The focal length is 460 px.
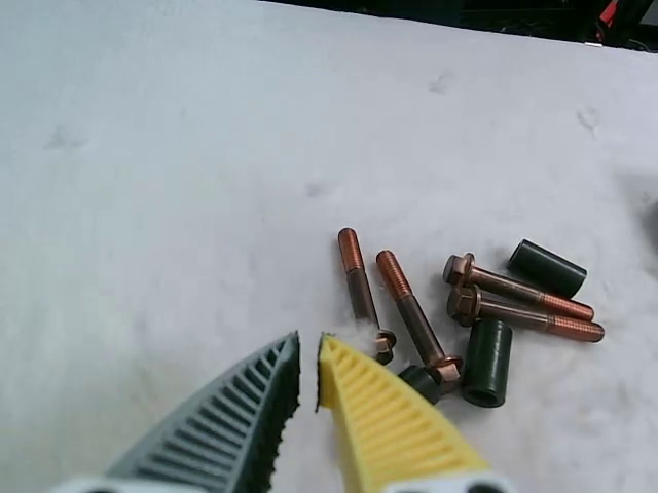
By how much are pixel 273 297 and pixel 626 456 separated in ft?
0.60

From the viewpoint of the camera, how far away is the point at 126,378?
0.706 ft

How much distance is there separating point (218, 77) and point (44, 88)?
12.8 cm

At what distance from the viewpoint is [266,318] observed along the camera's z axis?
0.24 m

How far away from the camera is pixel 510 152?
1.094 ft

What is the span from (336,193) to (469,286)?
0.10 metres

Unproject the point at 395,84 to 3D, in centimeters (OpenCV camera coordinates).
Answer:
(5.2, -13.2, 37.5)

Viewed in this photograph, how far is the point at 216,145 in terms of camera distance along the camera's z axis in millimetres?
320

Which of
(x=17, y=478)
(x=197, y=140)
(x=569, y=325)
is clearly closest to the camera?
(x=17, y=478)

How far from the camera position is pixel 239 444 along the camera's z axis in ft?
0.30

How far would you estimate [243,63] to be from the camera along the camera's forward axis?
384mm

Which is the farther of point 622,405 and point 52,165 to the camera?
point 52,165

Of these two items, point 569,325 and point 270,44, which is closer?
point 569,325

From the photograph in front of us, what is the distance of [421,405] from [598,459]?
0.503 feet

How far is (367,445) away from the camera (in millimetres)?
96

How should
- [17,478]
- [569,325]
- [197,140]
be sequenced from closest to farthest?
[17,478] → [569,325] → [197,140]

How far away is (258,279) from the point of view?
25.3 cm

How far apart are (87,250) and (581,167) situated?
324 mm

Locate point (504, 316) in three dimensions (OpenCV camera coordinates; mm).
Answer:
(89, 35, 239)

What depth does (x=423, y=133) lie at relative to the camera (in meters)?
0.34

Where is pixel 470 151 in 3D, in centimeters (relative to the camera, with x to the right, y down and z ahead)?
(9.9, -6.9, 33.1)

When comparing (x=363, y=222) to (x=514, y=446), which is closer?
(x=514, y=446)

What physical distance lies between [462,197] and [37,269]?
0.828 feet
